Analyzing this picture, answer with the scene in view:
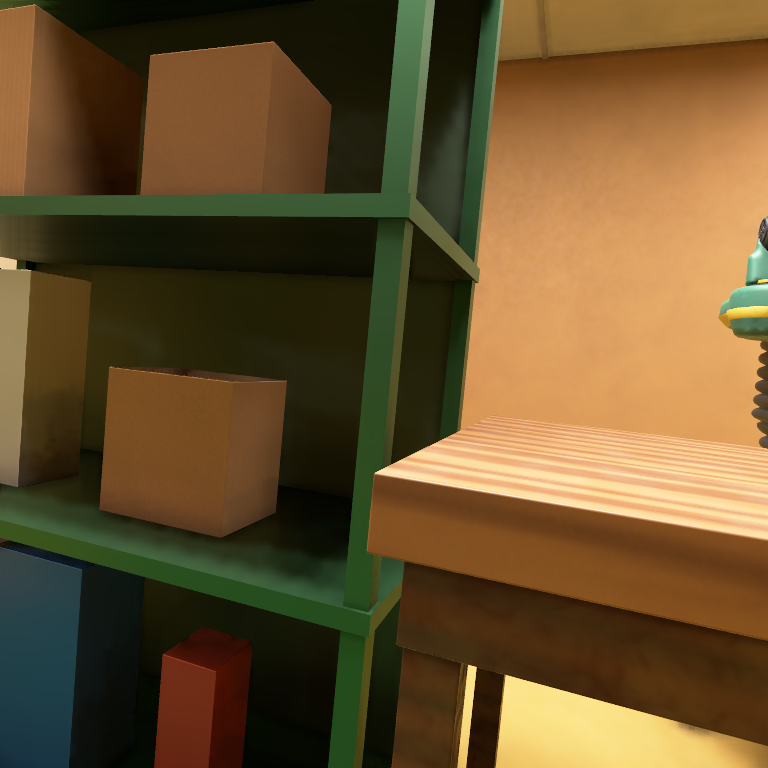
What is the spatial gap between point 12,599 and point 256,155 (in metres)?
0.813

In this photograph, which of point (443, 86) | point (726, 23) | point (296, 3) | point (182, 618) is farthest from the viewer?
point (726, 23)

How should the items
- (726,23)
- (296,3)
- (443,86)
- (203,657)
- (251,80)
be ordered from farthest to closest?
(726,23), (296,3), (443,86), (203,657), (251,80)

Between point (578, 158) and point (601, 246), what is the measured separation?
636 mm

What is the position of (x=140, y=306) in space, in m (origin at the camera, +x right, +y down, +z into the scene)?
(-0.540, -0.172, 1.225)

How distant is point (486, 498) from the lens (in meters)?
0.373

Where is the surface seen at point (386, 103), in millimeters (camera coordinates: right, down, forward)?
(5, -523, 1030)

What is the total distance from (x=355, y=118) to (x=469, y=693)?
132.8cm

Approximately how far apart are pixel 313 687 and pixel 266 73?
3.537 feet

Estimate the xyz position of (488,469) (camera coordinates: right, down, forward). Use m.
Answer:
(0.085, 0.070, 0.452)

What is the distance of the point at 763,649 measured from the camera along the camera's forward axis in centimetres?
33.4

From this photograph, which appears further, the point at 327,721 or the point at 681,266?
the point at 681,266

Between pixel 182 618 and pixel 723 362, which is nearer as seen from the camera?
pixel 182 618

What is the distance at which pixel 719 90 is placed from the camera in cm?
353.5

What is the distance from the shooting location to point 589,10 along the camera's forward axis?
131.51 inches

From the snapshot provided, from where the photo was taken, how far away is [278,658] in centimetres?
112.5

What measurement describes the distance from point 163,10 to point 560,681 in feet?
4.537

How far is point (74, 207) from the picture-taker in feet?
2.368

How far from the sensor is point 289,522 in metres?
0.885

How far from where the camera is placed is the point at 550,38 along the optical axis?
365.8 cm

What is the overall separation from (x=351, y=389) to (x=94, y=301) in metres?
0.667

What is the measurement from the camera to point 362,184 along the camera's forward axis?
1048mm
